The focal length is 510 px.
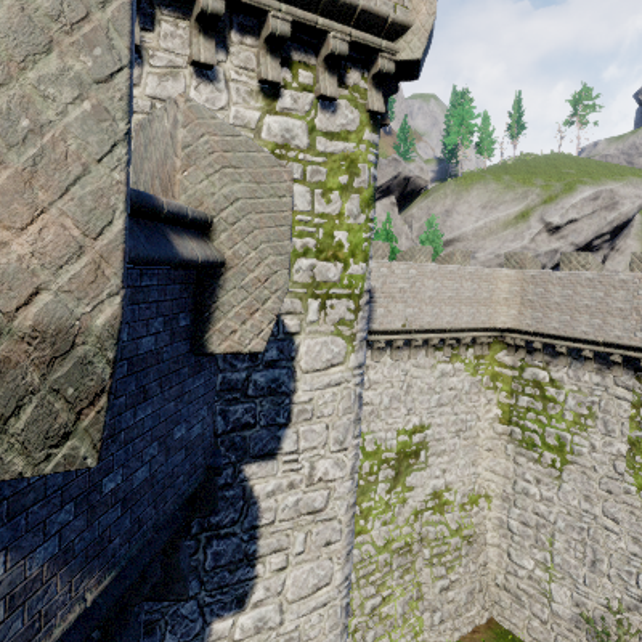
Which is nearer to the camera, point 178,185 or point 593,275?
point 178,185

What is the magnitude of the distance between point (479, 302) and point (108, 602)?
21.1 m

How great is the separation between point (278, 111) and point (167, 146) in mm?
3156

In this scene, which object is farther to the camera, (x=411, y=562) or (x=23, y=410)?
(x=411, y=562)

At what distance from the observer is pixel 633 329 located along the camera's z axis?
20.0 meters

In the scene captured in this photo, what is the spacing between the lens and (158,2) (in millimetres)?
5874

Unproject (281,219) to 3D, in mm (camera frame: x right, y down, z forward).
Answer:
(-397, -997, 4910)

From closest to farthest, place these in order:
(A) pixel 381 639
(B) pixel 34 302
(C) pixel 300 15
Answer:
1. (B) pixel 34 302
2. (C) pixel 300 15
3. (A) pixel 381 639

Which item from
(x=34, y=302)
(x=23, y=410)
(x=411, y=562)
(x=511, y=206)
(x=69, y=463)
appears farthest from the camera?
(x=511, y=206)

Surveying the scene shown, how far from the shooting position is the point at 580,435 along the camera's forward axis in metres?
22.1

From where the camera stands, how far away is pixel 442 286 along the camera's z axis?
21.3 metres

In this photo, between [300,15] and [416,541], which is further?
[416,541]

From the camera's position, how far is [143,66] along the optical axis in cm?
587

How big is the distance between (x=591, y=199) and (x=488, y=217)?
10.4m

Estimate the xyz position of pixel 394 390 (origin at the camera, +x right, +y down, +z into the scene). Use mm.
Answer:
(2764, 2693, 21095)

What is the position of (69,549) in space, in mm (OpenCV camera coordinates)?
(-1449, 1307, 2871)

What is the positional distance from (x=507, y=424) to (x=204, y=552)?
1992cm

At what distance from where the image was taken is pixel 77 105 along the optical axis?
155cm

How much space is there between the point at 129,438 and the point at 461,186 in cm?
6645

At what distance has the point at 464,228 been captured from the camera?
202 feet

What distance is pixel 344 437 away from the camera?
8.56m

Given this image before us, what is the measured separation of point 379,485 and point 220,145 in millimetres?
18842

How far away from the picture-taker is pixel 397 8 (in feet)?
25.2
